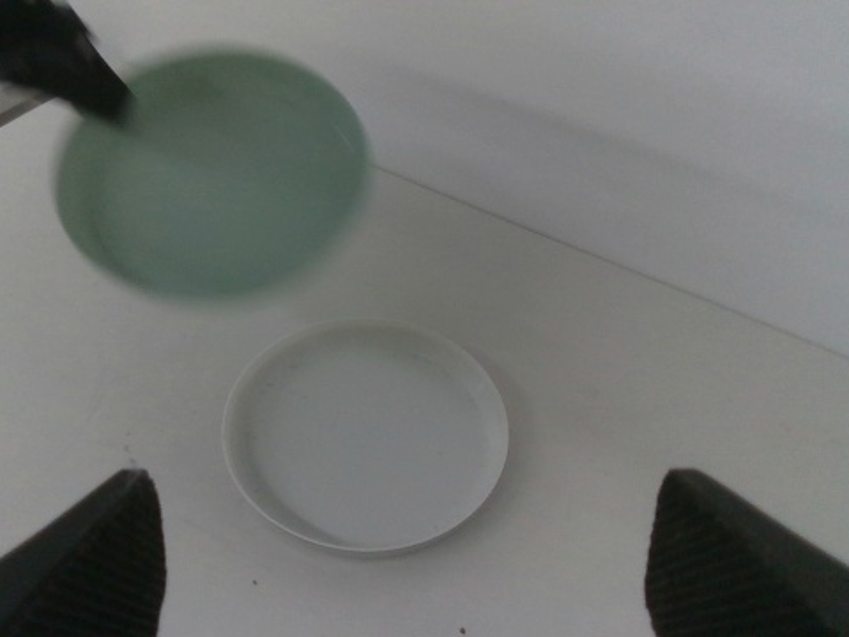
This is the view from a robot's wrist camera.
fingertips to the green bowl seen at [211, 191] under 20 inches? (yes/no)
yes
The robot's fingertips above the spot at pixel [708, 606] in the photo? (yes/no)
yes
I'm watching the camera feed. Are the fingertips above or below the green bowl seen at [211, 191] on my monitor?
below
